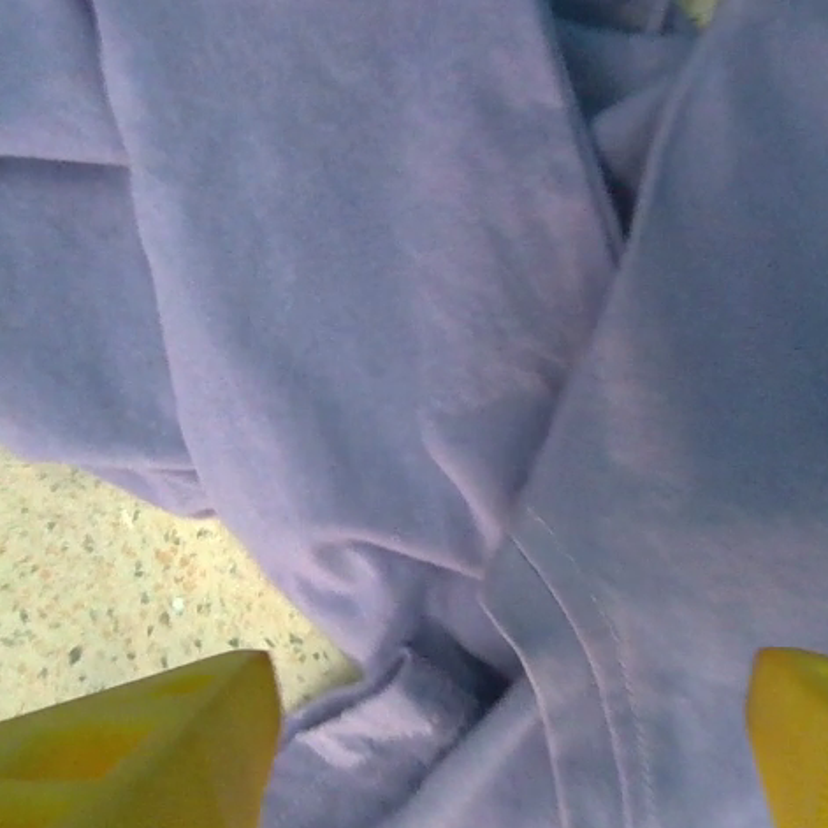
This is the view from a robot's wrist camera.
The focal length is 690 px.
how far should the hand go to the side and up or down to be in front of the cloth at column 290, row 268
(Unit: mm) No need to be exact. Use a full sentence.

Aligning the claw with the cloth in the gripper's own frame takes 45 mm to the left and 39 mm up.

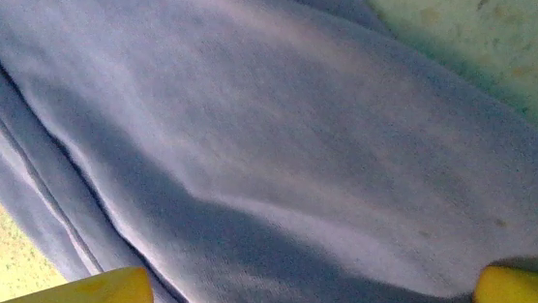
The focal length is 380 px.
how far should the hand go to the side and up or down to be in front of the cloth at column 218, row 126
(Unit: mm) No need to be exact. Use a full sentence.

Aligning the claw with the cloth in the gripper's own frame takes 28 mm to the left and 29 mm up.

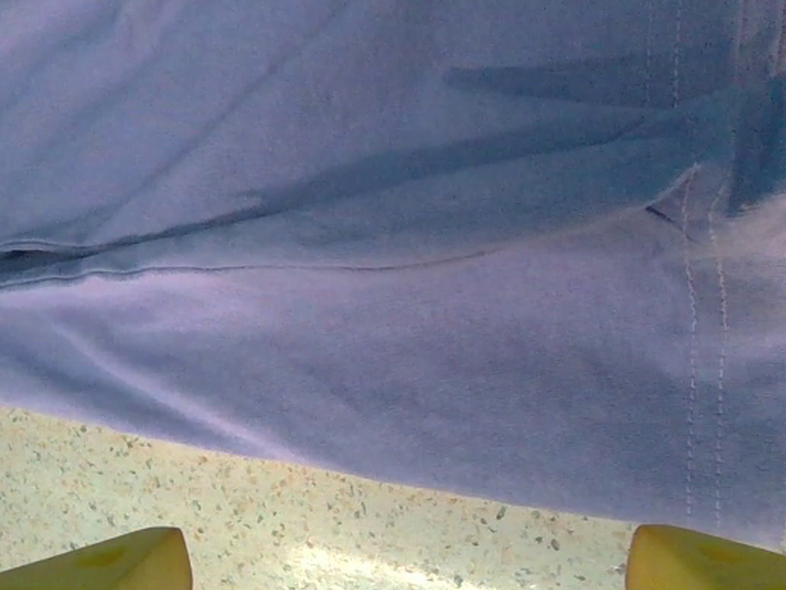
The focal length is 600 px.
how far should the hand go to the side and up or down to be in front of the cloth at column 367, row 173
(Unit: mm) No need to be exact. Use a full sentence.

Aligning the claw with the cloth in the gripper's own frame takes 12 mm to the left and 34 mm up.

